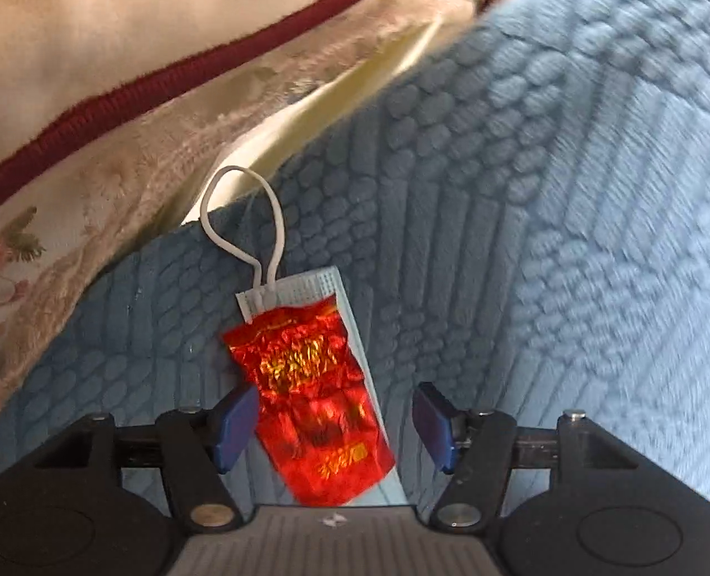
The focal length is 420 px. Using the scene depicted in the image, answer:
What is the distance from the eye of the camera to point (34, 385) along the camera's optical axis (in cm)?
11.8

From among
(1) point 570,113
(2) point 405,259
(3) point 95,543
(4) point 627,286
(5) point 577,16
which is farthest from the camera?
(2) point 405,259

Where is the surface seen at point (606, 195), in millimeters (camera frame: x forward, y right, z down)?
(131, 92, -34)

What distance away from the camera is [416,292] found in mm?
190

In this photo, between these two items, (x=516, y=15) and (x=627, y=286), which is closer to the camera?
(x=516, y=15)

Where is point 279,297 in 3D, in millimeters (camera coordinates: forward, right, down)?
(177, -32, 4)

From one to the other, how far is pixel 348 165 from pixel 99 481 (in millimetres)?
142

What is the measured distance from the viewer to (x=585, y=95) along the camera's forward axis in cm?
11.4

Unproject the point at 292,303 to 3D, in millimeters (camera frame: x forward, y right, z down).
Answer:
(179, -27, 7)

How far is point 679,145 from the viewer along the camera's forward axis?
107 millimetres

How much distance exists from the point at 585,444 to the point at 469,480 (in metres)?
0.036

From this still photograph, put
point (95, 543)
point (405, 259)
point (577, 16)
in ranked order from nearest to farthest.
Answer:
1. point (95, 543)
2. point (577, 16)
3. point (405, 259)

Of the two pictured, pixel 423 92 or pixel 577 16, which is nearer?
pixel 577 16

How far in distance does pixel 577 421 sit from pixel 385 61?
0.440ft

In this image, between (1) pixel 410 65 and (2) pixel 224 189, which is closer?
(1) pixel 410 65

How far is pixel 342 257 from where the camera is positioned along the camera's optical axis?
19.1 centimetres

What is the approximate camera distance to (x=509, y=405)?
206mm

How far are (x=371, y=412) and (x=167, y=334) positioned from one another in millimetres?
99

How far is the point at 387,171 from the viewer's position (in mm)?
160

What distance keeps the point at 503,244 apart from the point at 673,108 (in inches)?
3.47

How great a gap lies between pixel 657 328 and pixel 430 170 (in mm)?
118

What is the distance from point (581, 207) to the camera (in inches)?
5.44

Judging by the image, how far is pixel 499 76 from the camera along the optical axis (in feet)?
0.404
